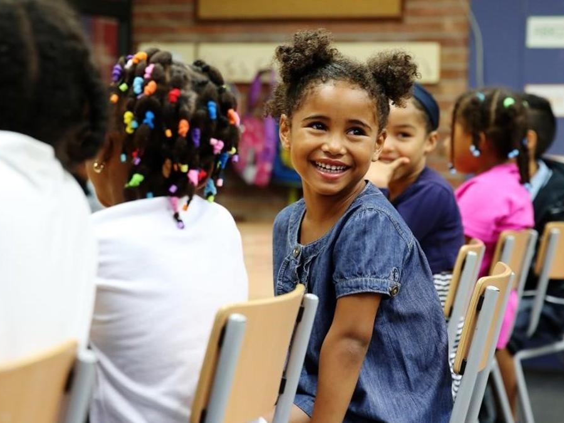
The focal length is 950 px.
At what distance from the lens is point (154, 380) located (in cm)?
131

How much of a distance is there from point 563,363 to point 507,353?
1.43m

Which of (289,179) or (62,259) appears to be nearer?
(62,259)

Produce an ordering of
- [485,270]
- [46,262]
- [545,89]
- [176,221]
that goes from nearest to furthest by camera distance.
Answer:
[46,262] → [176,221] → [485,270] → [545,89]

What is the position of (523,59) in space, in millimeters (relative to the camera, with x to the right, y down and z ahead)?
(1152, -726, 4546)

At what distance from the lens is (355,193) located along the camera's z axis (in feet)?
5.59

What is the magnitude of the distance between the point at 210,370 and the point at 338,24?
3.86 metres

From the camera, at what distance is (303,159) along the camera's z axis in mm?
1730

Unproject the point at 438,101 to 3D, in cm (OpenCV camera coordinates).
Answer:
(79, -55, 477)

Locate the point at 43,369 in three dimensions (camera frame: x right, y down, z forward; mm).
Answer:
(-235, 156, 932)

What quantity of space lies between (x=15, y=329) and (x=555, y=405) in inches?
130

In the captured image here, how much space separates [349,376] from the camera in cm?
151

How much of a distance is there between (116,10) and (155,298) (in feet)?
13.0

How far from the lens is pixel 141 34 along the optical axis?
17.1ft

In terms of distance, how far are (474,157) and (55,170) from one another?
2.26 meters

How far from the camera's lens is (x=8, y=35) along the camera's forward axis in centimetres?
101

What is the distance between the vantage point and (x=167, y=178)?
1392mm

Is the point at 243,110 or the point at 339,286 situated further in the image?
the point at 243,110

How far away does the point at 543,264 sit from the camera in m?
3.14

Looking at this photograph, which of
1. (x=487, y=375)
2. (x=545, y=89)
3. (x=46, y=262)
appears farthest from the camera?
(x=545, y=89)

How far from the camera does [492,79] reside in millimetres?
4607

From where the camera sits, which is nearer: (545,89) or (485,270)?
(485,270)

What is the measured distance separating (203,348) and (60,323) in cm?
33
